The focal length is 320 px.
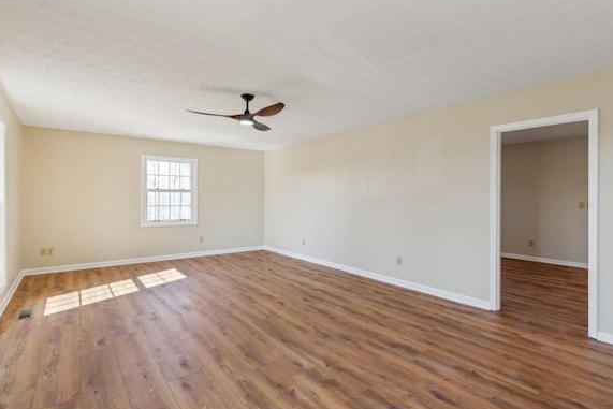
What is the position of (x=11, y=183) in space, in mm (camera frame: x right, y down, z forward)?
(-3866, -285, 4367)

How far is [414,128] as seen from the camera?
4.42 m

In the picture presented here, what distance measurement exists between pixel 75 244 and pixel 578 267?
8953 mm

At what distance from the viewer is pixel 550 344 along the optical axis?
2.77 meters

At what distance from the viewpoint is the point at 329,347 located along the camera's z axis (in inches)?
109

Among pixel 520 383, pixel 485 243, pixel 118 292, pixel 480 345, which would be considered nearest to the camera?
pixel 520 383

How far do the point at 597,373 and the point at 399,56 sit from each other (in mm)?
2824

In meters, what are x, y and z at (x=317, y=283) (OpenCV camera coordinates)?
(0.17, 1.17, 4.78)

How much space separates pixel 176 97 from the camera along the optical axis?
372 centimetres

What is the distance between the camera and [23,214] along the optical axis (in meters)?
5.29

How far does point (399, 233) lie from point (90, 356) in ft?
12.3

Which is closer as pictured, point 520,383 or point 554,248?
point 520,383

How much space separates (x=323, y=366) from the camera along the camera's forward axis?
2.47m

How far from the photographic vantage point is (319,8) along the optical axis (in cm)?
196

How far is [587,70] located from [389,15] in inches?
84.0

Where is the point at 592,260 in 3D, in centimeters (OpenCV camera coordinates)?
(263, 51, 288)

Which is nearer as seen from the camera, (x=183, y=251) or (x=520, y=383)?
(x=520, y=383)

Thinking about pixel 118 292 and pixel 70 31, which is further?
pixel 118 292

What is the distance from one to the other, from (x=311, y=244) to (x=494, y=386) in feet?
14.5

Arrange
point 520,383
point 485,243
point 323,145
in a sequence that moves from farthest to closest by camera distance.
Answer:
point 323,145, point 485,243, point 520,383

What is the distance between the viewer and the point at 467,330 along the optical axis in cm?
308

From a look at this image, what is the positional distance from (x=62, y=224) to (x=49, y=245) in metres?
0.37

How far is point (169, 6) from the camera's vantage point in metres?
1.99
